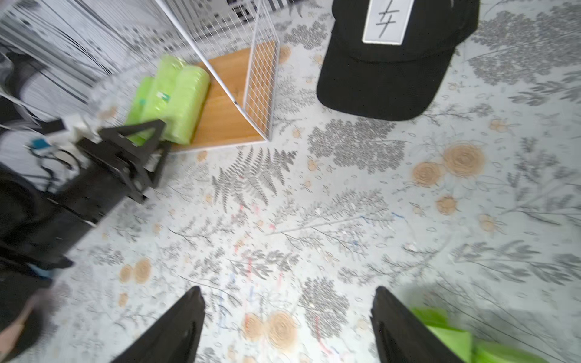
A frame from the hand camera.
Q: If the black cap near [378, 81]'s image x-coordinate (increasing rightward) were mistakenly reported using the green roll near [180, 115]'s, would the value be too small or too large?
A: Too small.
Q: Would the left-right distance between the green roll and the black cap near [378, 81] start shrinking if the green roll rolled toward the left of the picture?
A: No.
